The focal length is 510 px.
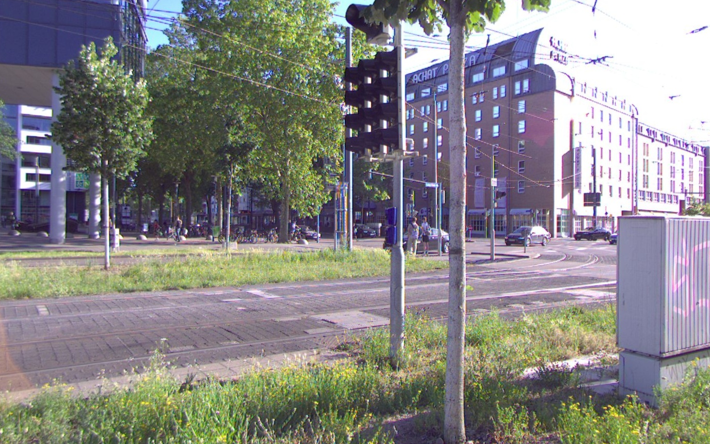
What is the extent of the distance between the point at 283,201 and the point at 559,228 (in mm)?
47623

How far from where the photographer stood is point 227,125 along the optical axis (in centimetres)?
2676

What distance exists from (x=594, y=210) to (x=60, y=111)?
7918 centimetres

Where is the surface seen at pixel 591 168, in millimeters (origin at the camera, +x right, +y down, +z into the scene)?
(31299, -6850, 68956)

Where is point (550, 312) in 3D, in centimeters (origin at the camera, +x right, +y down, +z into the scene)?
(333, 149, 890)

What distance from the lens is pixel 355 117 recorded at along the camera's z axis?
589 cm

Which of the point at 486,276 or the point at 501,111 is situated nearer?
the point at 486,276

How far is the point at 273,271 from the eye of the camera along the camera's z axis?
1458cm

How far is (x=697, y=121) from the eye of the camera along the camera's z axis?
21.0 m

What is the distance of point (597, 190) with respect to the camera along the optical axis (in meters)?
80.8

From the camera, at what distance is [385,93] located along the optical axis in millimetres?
5524

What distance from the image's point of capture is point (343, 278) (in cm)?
1399

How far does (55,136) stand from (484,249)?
2055 cm

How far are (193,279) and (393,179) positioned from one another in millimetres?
8734

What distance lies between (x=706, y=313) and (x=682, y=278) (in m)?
0.48

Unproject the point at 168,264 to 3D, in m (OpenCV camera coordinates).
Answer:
(-5.21, 1.14, 13.98)

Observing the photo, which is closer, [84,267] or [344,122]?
[344,122]

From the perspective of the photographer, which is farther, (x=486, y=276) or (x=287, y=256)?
(x=287, y=256)

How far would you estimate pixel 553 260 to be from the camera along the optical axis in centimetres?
2136

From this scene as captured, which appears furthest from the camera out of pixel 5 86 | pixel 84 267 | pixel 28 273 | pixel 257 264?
pixel 5 86

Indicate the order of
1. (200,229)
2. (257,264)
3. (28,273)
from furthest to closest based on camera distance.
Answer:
(200,229) → (257,264) → (28,273)

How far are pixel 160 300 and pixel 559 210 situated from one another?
70.0 m

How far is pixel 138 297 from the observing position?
1010 centimetres
